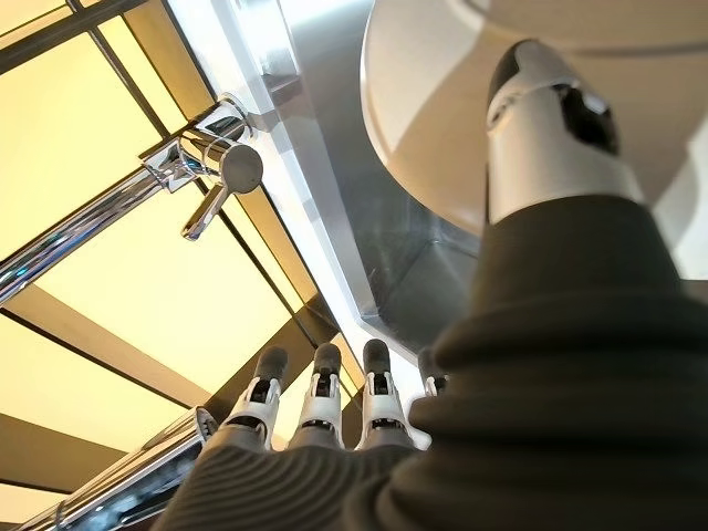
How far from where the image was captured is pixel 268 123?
32.3 centimetres

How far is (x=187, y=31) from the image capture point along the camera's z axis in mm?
294
